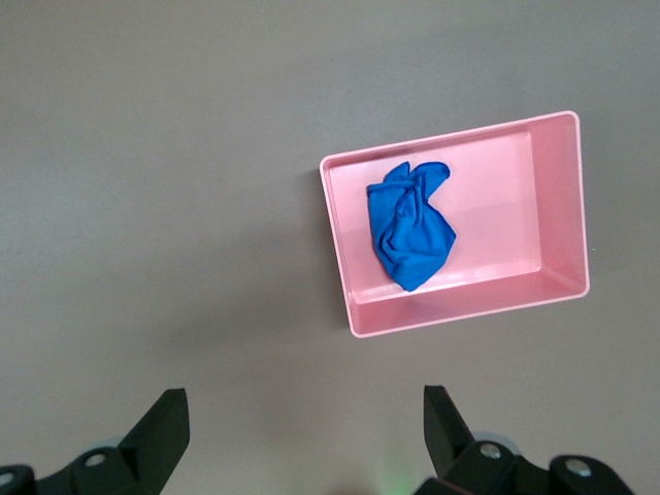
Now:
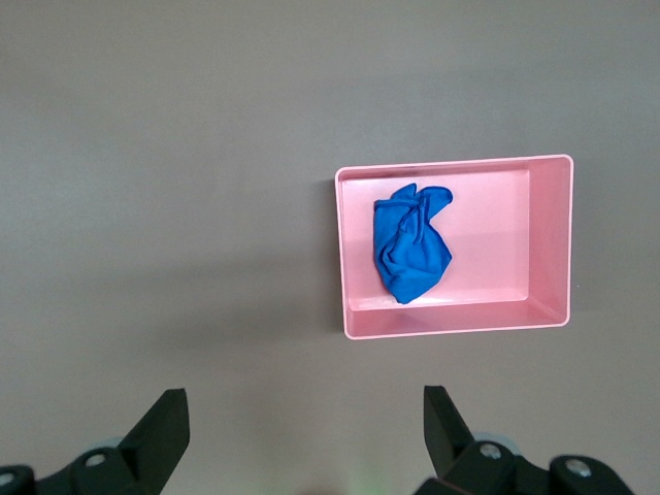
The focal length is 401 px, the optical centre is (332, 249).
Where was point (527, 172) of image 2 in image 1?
[528, 135]
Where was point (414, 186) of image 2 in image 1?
[407, 164]
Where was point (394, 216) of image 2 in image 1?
[389, 199]
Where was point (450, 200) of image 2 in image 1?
[447, 175]
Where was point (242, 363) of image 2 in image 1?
[250, 371]
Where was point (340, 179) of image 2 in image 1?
[326, 168]
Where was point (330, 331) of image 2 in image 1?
[336, 327]
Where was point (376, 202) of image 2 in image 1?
[369, 187]
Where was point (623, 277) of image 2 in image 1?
[642, 235]
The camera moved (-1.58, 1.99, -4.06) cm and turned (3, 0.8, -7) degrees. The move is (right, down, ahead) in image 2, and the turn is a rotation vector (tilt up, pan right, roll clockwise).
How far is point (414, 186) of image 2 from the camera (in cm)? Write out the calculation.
In image 1: (407, 164)
Lens distortion: small
Without the rotation = (407, 164) rotated by (-3, -0.8, 7) degrees = (409, 195)
Parallax in y = 195 − 186 = 9 px, too small to triangulate
Depth by eye ≈ 62.4 cm
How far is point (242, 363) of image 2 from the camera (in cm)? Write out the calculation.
In image 1: (250, 371)
Lens distortion: small
Without the rotation = (250, 371) rotated by (-3, -0.8, 7) degrees = (227, 383)
Parallax in y = 383 − 363 = 20 px
Pixels from centre = 383 − 249 = 134 px
Depth = (focal length × move down − pixels from centre × move ahead) / parallax = (401 × 1.99 − 134 × (-4.06)) / 20 = (797.99 − (-544.04)) / 20 = 1342.03 / 20 = 67.1 cm
